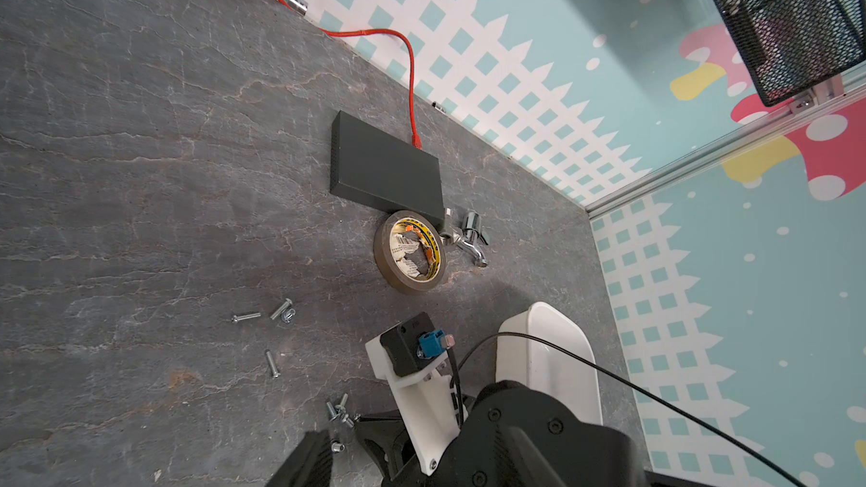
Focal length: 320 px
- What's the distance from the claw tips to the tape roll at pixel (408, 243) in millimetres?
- 328 millimetres
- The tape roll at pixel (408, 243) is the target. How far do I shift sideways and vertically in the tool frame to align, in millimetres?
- right 2 millimetres, down 72 millimetres
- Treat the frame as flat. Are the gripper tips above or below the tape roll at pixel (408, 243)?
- below
